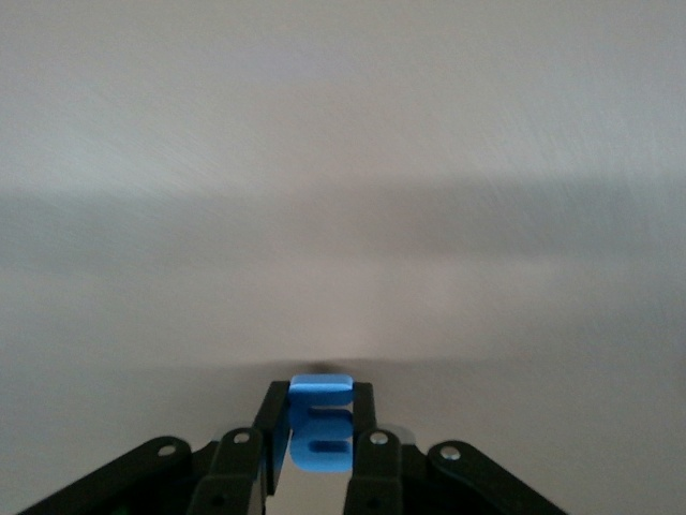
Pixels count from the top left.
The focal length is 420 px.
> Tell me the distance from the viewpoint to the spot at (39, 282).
0.170 m
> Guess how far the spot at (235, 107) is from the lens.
0.158 m
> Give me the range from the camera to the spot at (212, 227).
0.165 m
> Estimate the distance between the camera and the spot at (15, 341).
0.174 m
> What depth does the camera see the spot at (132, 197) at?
0.164 m
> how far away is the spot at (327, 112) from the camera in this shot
0.158 m
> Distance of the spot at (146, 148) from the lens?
0.160 m
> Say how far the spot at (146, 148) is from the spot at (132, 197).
0.020 m
